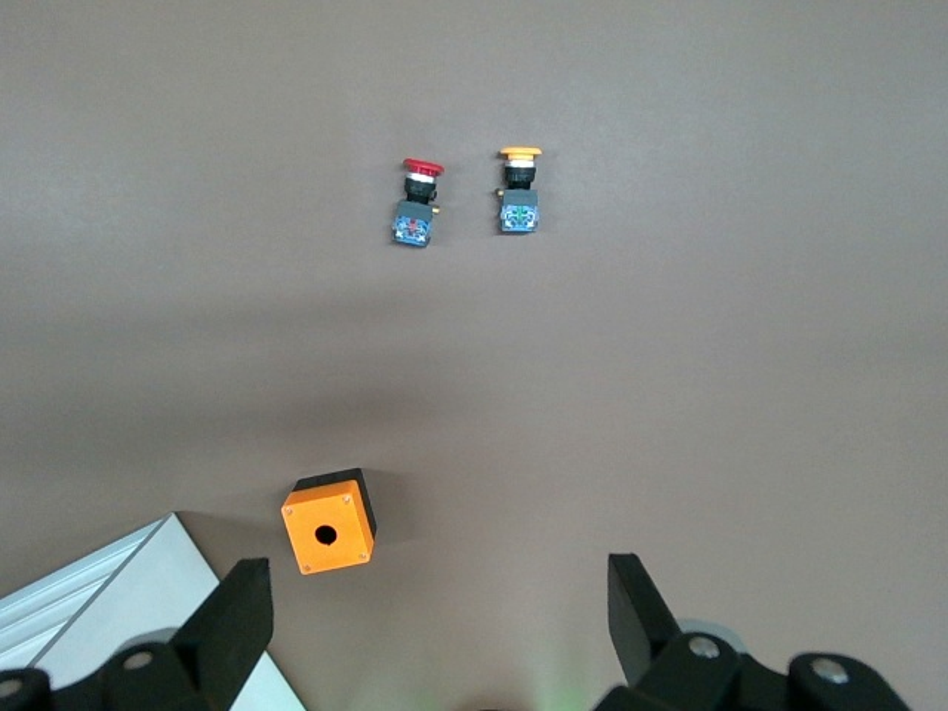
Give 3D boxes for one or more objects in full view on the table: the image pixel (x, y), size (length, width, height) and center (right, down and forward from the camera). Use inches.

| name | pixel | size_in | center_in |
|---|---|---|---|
| orange box | [329, 520] | [3.3, 3.3, 2.5] | [-5.6, 6.5, 23.5] |

